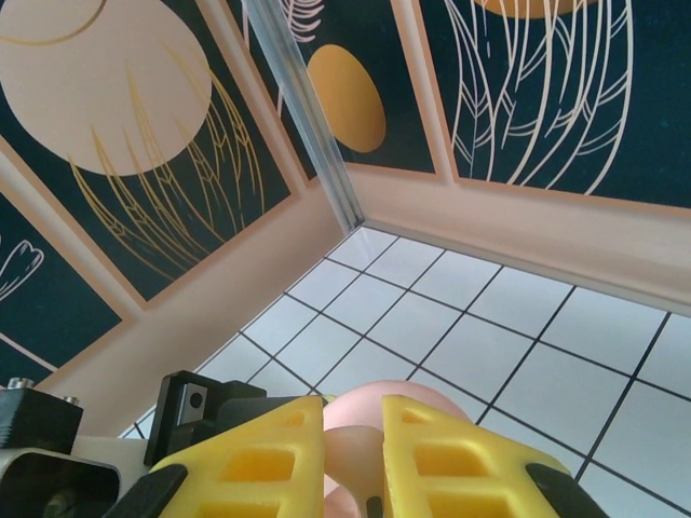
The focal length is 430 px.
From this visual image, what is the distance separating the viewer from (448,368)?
1.666ft

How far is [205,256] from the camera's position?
0.708 m

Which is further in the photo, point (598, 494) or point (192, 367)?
point (192, 367)

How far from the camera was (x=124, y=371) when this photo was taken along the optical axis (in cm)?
66.3

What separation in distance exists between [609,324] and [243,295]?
561mm

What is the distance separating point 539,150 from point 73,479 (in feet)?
1.685

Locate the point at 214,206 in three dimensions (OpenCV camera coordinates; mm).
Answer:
(-214, -93, 698)

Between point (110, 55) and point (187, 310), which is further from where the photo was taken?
point (187, 310)

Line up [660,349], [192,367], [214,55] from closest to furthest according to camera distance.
[660,349] < [214,55] < [192,367]

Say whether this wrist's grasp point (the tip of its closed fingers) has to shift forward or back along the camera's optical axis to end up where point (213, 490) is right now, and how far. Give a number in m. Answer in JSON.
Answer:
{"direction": "back", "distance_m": 0.035}

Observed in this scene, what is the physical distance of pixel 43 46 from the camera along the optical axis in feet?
1.677

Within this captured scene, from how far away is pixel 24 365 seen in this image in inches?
22.72

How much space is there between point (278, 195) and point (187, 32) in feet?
0.936

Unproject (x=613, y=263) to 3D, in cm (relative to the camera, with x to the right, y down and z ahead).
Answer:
(32.6, 0.0, 51.2)

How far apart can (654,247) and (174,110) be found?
64.7 cm

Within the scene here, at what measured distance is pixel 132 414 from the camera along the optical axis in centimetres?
68.4

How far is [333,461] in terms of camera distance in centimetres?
9.2

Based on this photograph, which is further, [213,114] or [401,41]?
[213,114]

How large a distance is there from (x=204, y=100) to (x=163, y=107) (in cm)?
6.3

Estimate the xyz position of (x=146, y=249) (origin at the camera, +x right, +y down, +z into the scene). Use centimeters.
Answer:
(-30.2, -2.1, 64.5)

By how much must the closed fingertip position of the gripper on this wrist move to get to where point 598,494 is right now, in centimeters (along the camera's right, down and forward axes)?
(21.4, 16.3, 26.6)

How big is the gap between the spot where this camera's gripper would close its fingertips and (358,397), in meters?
0.023

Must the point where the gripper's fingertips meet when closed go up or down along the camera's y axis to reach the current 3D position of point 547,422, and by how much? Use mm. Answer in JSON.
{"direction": "down", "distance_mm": 123}

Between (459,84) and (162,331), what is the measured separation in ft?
1.871

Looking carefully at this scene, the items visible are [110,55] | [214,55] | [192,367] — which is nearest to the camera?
[110,55]

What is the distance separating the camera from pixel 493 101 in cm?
49.4

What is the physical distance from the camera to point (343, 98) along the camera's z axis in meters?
0.684
